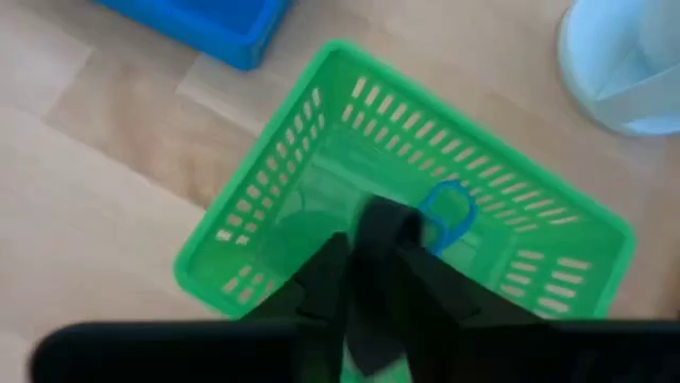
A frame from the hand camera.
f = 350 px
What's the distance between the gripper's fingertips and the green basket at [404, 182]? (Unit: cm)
9.0
